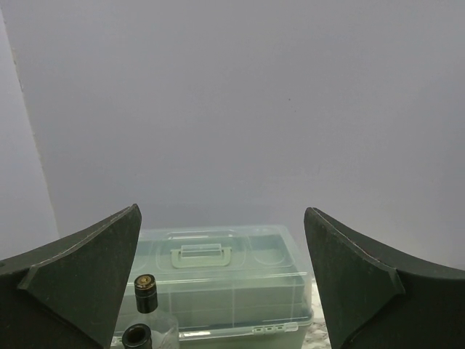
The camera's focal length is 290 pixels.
How long is the black cap at (144, 283) in actual size? -> 53 mm
Quick check: width of the black cap at (144, 283)? -> 27 mm
Checking: how far is the black cap at (144, 283) from my camera right now? -> 382 mm
